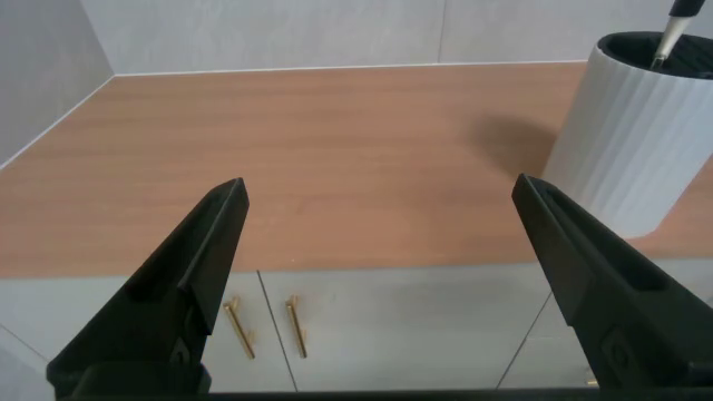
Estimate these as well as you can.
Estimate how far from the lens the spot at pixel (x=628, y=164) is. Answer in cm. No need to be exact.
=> about 40 cm
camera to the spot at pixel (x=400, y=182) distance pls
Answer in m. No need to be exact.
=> about 0.53 m
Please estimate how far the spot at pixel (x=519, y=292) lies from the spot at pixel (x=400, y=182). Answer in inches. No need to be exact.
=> about 9 in
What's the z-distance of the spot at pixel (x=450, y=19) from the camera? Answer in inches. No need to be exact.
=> about 32 in
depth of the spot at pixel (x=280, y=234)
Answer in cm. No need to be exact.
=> about 46 cm
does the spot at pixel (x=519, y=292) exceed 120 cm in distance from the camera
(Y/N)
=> N
